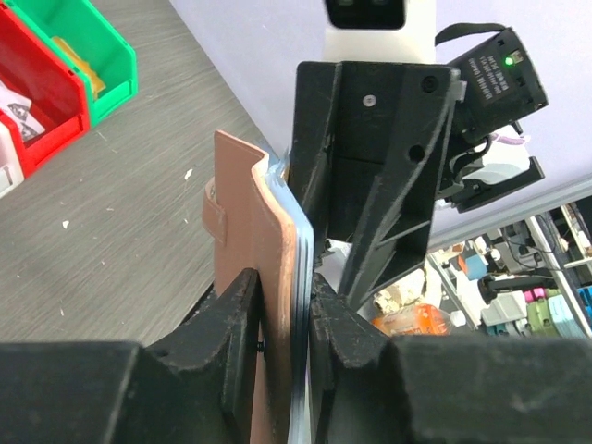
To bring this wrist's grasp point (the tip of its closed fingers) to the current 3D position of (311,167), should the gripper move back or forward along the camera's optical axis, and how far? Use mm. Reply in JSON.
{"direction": "forward", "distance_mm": 47}

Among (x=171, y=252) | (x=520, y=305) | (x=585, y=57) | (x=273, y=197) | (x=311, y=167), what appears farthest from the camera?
(x=520, y=305)

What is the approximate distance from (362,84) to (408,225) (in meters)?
0.07

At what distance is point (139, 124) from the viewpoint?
62.1 cm

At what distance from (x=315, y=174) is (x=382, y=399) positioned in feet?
0.53

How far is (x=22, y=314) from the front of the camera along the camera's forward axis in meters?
0.40

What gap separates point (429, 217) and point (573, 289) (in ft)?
3.21

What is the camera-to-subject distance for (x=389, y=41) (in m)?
0.21

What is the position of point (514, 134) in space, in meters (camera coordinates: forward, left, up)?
(0.480, -0.260, 0.104)

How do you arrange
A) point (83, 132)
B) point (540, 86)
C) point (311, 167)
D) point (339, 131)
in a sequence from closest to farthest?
point (311, 167) < point (339, 131) < point (540, 86) < point (83, 132)

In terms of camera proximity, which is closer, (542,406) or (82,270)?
(542,406)

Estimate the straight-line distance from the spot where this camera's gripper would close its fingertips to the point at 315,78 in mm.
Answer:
106

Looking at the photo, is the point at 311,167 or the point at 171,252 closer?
the point at 311,167

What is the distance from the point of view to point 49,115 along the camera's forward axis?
49.4cm

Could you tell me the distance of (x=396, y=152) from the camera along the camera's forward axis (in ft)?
0.60

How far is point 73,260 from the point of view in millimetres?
458

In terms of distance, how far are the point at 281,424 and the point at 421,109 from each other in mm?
140

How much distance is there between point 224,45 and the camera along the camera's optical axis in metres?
0.85

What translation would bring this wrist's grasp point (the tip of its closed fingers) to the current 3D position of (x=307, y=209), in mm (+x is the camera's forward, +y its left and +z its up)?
(44, -12, 25)

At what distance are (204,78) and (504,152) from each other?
597 millimetres

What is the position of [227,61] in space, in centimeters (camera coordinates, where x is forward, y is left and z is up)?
(86.2, 15.0, 34.8)

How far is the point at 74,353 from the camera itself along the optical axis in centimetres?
3.3

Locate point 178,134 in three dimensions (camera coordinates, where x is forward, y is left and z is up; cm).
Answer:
(68.5, 20.2, 15.1)

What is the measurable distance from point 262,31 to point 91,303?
0.62 m

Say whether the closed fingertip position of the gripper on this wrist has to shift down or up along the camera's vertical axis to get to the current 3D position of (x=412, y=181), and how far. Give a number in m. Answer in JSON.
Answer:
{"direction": "up", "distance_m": 0.037}

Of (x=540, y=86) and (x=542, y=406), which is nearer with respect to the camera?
(x=542, y=406)

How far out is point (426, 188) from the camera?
0.20 metres
